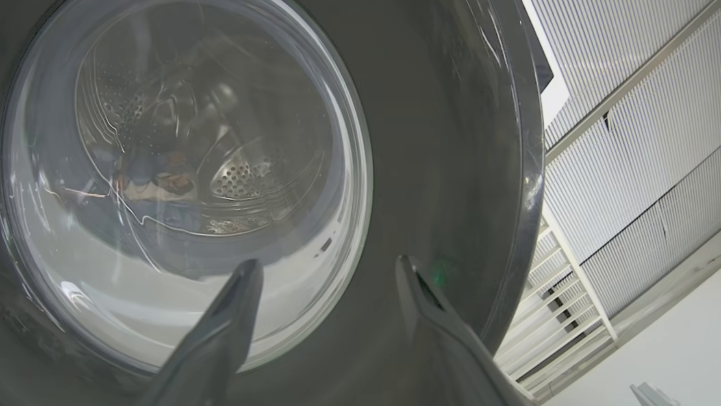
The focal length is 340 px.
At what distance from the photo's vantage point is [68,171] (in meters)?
0.313

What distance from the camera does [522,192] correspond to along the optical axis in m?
0.183

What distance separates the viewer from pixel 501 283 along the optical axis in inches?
7.24

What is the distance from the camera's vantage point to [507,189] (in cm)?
18.4

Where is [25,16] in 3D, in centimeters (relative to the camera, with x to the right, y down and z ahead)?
(-26.5, -14.9, 23.7)

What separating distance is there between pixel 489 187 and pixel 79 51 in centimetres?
36.2

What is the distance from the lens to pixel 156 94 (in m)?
0.328

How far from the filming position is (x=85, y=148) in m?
0.322

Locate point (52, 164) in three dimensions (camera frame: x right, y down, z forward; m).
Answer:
(-0.304, -0.038, 0.304)

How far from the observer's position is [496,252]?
186 millimetres

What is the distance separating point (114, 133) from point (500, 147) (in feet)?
1.194

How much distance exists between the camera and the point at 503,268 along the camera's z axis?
18.4 cm

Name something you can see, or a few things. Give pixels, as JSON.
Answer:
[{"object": "door", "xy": [448, 140]}]
